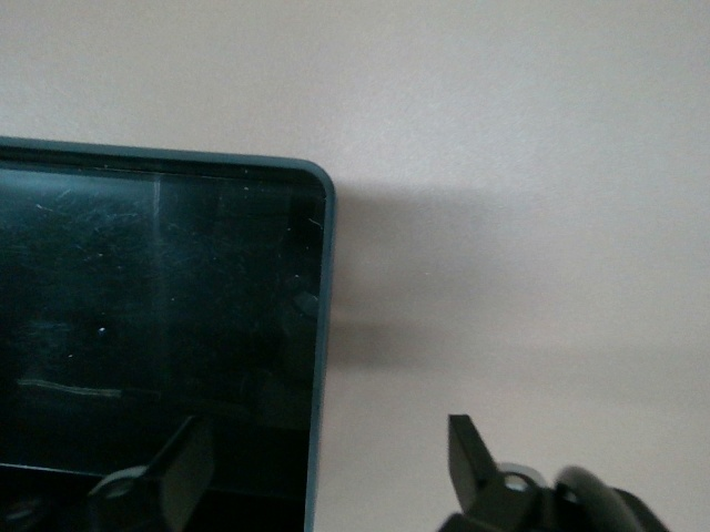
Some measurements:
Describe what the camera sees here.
A dark, scuffed bin or tray with a rounded corner sits on a plain pale surface, with black gripper parts poking in along the bottom edge.
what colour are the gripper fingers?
They're black.
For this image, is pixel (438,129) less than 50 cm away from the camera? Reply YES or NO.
YES
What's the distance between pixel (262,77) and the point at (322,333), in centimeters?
~15.8 cm
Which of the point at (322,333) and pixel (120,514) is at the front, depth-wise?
pixel (120,514)
